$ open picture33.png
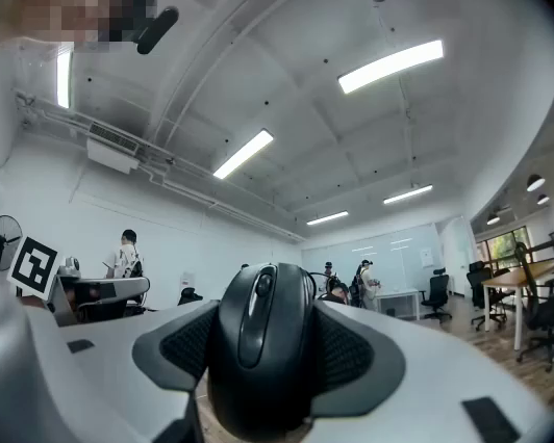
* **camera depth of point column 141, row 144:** 1.99 meters
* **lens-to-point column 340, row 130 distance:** 2.72 meters
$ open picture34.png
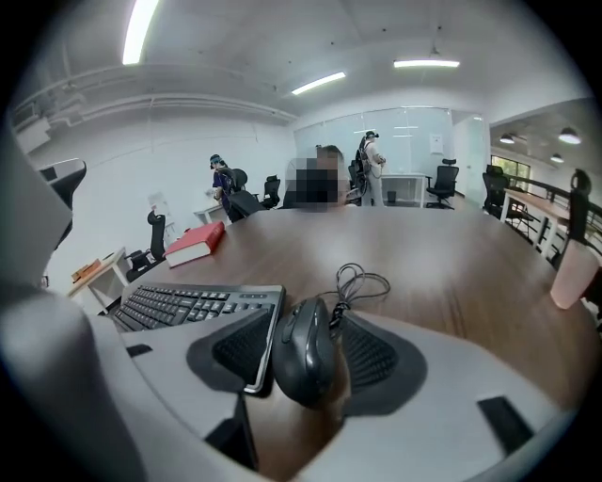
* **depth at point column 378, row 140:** 2.80 meters
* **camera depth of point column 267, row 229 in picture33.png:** 4.92 meters
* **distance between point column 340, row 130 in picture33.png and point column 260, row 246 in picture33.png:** 3.50 meters
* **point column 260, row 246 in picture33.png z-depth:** 4.50 meters
